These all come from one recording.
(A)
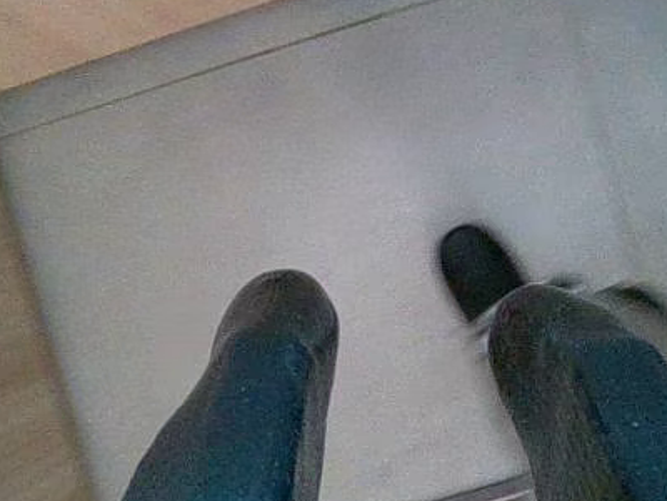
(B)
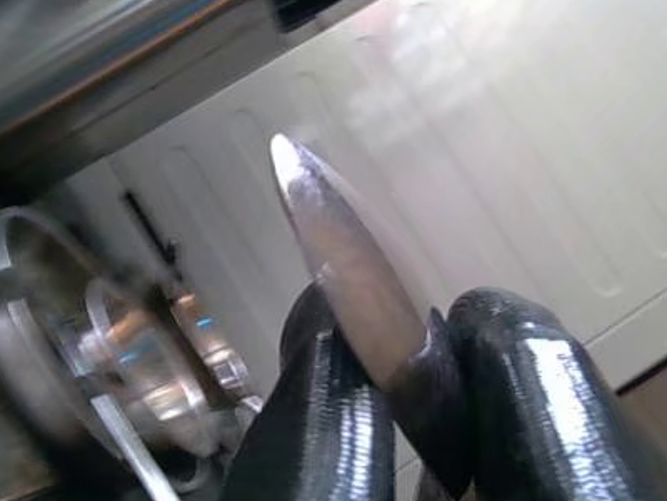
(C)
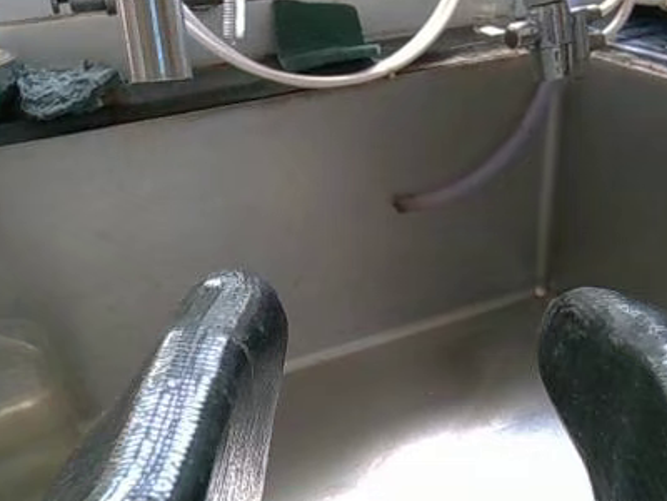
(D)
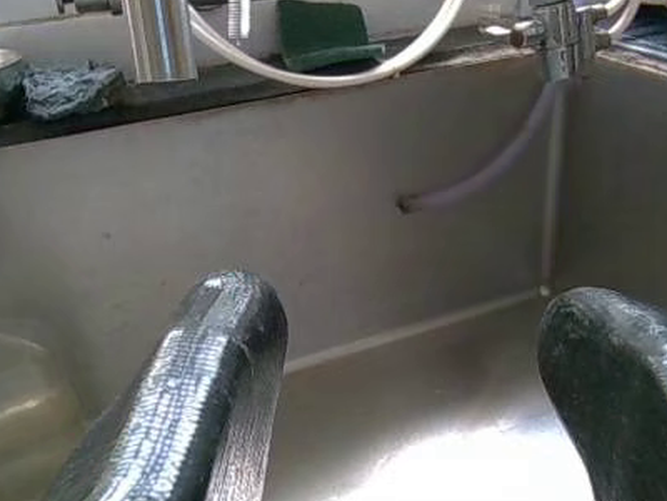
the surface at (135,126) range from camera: 0.424 m
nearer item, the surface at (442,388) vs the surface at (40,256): the surface at (40,256)
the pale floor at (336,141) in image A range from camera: 0.655 m
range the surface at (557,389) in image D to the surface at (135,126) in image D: 0.375 m
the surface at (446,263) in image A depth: 0.640 m
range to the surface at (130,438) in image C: 0.061 m
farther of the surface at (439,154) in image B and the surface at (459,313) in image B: the surface at (439,154) in image B
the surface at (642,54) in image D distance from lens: 0.439 m
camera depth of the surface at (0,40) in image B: 0.455 m
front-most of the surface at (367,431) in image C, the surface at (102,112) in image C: the surface at (102,112) in image C
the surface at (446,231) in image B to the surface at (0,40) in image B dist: 0.470 m
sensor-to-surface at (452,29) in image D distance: 0.515 m
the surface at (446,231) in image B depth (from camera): 0.753 m
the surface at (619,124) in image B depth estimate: 0.780 m
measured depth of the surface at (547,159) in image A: 0.631 m
